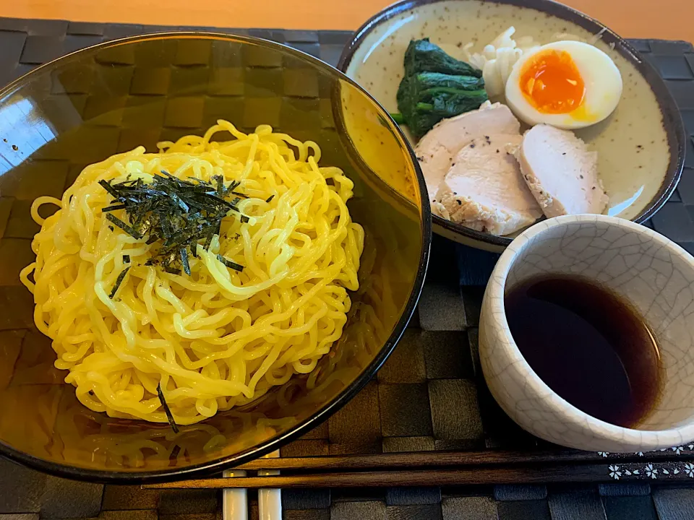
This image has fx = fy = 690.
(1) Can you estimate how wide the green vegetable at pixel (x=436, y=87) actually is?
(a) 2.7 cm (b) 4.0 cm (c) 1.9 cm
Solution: (b) 4.0 cm
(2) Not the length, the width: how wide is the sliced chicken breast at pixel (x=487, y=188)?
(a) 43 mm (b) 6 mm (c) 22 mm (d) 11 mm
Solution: (a) 43 mm
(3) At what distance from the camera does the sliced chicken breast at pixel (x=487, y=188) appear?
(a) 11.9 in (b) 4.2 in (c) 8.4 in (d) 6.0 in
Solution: (a) 11.9 in
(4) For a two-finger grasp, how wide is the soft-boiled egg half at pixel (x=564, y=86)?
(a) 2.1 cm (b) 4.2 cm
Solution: (b) 4.2 cm
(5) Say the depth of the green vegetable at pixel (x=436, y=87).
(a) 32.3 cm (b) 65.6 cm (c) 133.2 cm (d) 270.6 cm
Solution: (a) 32.3 cm
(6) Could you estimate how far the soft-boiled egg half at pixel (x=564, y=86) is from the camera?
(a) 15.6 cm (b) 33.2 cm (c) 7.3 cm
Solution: (b) 33.2 cm
